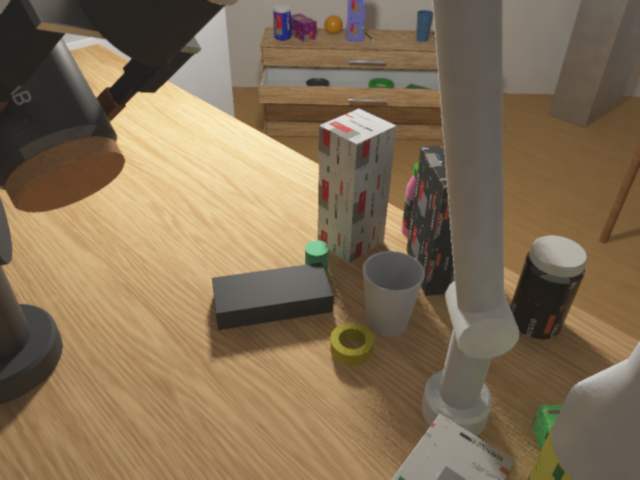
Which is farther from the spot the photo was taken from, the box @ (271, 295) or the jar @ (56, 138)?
box
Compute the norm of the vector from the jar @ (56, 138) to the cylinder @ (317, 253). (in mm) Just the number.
438
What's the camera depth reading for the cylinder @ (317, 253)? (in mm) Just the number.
740
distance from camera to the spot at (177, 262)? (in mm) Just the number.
784
